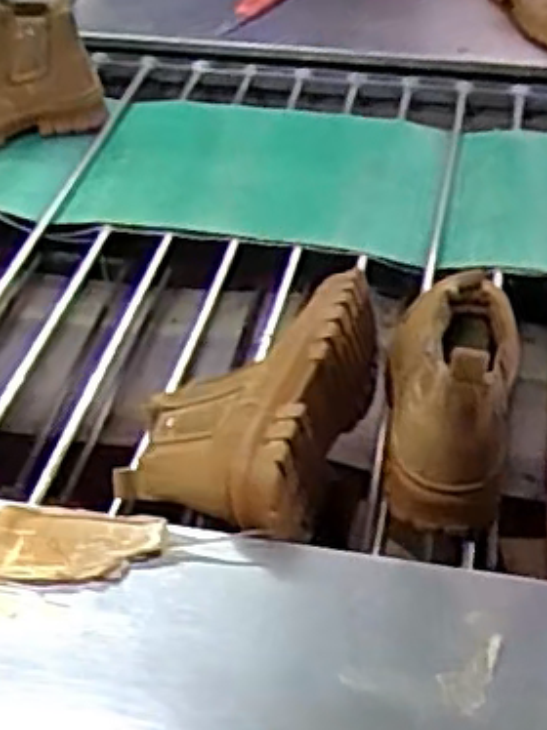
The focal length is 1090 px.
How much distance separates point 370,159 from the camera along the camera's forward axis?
1.27 metres

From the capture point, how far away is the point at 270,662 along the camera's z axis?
0.72 m

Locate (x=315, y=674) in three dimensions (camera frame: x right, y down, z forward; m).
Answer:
(0.028, 0.205, 0.719)

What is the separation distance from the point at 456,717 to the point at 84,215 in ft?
2.35

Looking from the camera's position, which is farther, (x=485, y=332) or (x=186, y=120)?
(x=186, y=120)

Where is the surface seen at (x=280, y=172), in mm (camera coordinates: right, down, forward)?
(8, -219, 1247)

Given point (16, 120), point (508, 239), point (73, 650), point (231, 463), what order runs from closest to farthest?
point (73, 650) < point (231, 463) < point (508, 239) < point (16, 120)

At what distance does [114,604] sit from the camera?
76.4 cm

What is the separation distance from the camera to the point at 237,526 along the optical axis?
820 mm

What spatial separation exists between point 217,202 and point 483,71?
17.20 inches

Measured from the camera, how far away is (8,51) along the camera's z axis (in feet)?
4.13

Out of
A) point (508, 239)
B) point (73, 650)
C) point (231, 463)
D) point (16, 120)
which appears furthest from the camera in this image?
point (16, 120)

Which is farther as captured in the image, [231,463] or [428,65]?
[428,65]

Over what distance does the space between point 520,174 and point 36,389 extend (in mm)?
806

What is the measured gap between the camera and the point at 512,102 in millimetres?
1437

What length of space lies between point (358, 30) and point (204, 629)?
1.05 metres

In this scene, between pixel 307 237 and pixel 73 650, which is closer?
pixel 73 650

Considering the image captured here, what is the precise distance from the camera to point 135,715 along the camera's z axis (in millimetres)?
702

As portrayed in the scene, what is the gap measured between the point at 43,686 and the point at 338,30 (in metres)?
1.10

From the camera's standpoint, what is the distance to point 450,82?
1.42 meters

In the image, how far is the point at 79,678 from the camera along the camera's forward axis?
725mm

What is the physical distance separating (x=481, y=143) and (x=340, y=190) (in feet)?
0.70

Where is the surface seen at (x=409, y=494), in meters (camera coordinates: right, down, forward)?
(0.107, 0.102, 0.854)
